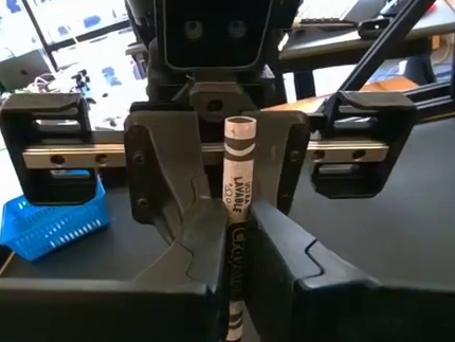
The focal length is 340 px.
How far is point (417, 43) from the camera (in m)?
0.686
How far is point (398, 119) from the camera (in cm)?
15.2
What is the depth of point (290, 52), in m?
0.787
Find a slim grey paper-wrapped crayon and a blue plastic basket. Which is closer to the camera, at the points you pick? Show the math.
Slim grey paper-wrapped crayon: at (239, 125), depth ≈ 8.8 cm
Blue plastic basket: at (39, 228), depth ≈ 47.5 cm
Comparison: 8.8 < 47.5
Answer: slim grey paper-wrapped crayon
